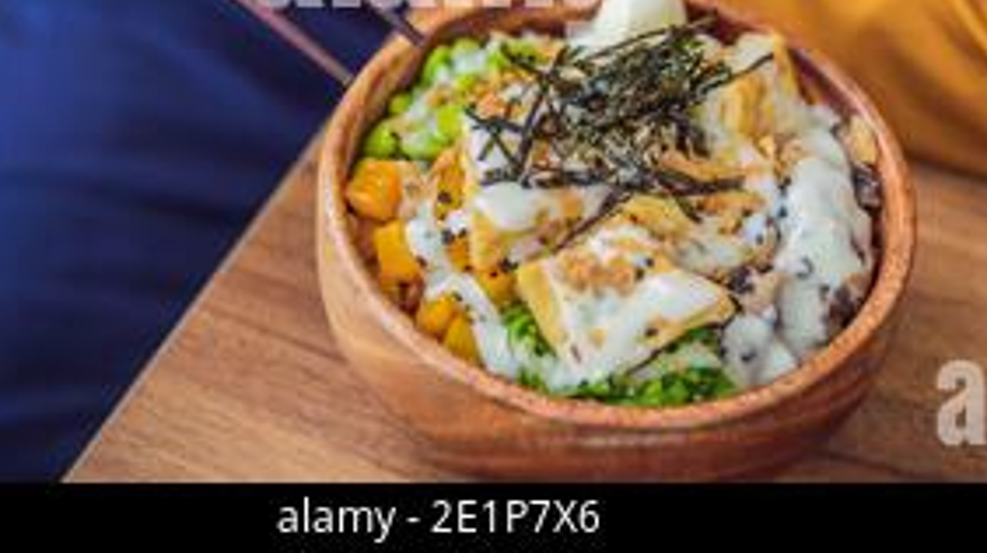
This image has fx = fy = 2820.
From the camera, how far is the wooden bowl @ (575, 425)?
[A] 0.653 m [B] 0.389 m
A
